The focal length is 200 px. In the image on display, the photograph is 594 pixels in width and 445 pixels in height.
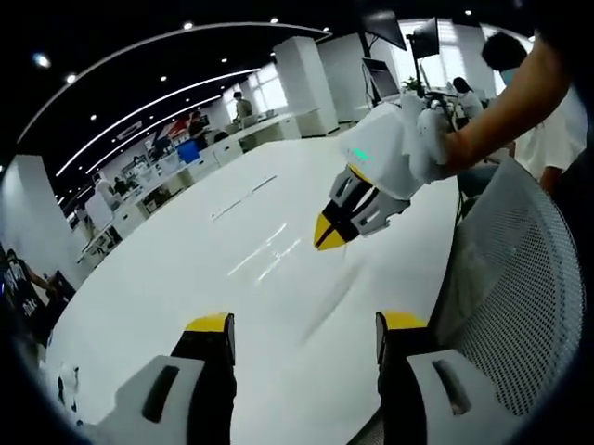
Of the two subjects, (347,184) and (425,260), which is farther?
(425,260)

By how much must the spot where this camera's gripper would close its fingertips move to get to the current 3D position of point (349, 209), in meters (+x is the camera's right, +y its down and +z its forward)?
(0.058, -0.066, 0.101)

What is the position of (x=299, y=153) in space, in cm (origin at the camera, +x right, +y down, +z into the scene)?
(-1.4, -31.8, 85.6)

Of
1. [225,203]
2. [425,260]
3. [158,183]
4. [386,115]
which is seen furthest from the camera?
[158,183]

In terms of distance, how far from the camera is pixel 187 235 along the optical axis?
0.52m

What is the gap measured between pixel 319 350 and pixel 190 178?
96.85 inches

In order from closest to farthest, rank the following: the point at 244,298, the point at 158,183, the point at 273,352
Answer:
the point at 273,352 < the point at 244,298 < the point at 158,183

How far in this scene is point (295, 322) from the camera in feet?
0.79

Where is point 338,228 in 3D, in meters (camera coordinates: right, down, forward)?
(0.042, 0.006, 0.226)

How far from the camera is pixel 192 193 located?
2.873ft

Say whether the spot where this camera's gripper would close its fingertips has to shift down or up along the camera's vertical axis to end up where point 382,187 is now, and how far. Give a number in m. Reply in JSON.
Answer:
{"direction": "up", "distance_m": 0.076}

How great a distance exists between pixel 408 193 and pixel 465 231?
0.688 feet

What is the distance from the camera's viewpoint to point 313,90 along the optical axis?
3462 mm

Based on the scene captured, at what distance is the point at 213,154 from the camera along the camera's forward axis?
2.17 m

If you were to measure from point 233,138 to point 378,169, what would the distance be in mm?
2720

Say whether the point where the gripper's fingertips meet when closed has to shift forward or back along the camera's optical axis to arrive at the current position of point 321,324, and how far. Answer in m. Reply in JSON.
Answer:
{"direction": "forward", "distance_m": 0.104}

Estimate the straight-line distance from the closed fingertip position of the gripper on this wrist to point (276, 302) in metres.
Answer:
0.17

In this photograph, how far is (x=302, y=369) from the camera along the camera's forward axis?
0.601 ft

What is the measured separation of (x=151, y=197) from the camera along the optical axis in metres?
3.34

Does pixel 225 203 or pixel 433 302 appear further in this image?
pixel 225 203

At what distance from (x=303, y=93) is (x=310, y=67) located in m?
0.66

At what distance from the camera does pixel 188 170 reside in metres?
1.99

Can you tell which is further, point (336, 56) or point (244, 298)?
point (336, 56)

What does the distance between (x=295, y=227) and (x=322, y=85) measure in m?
4.44

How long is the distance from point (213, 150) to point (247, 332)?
242.6 centimetres

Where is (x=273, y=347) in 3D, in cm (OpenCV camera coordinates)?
(-3.7, 16.0, 21.5)

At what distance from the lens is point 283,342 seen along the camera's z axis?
218 millimetres
